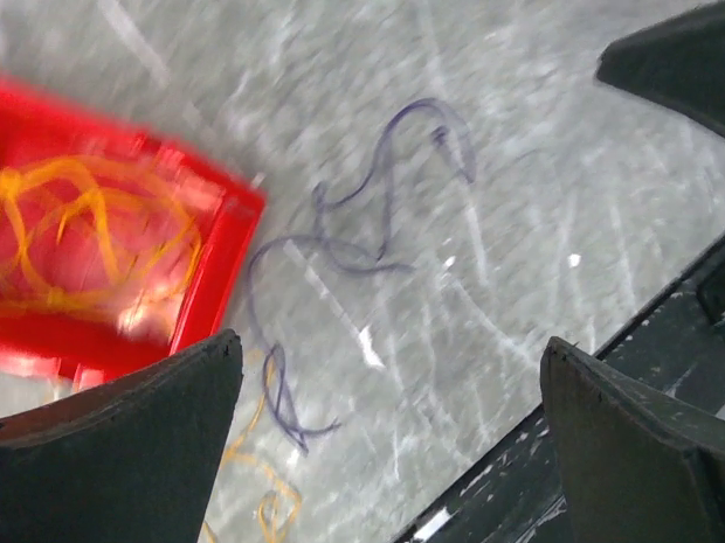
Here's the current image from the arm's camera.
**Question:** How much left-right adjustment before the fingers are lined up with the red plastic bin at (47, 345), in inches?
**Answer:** left: 6.6 inches

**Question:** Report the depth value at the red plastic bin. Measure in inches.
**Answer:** approx. 9.4 inches

